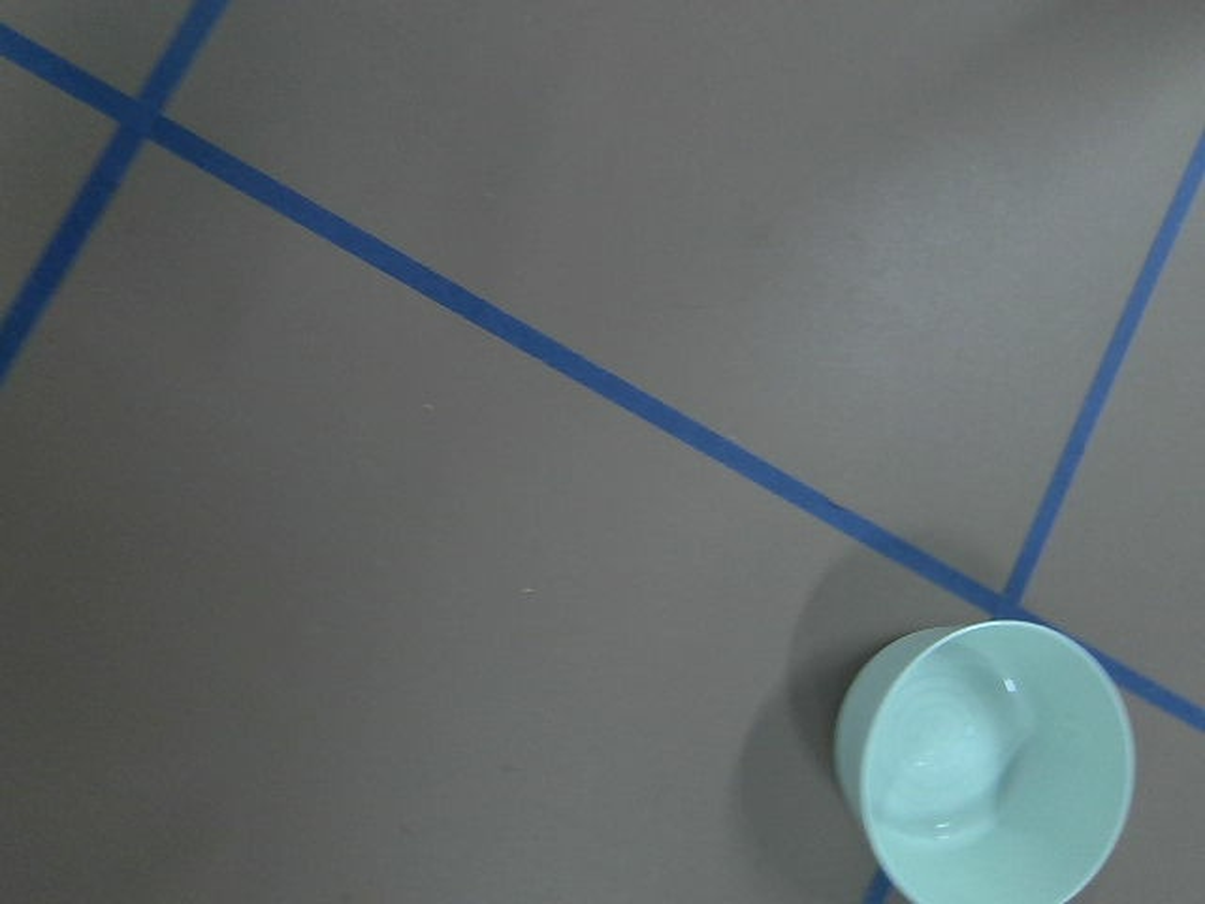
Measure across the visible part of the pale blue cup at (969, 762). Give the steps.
Actual size: about 12.1 cm
Edges: (836, 762), (1134, 762)
Size in pixels = 1134 - 836 = 298 px
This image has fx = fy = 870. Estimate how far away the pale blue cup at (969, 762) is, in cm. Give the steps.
Distance = focal length * actual size / size in pixels = 870 * 12.1 / 298 = 35.3 cm
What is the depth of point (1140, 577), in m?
0.408
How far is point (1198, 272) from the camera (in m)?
0.413
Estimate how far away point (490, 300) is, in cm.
34.5
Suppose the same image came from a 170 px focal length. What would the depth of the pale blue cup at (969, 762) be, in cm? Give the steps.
Distance = focal length * actual size / size in pixels = 170 * 12.1 / 298 = 6.9 cm
